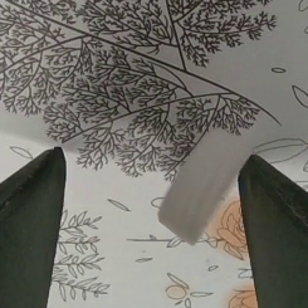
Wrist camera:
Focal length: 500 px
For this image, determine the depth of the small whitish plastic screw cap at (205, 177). Around 6.2 inches
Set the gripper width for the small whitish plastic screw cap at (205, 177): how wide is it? Around 0.7 inches
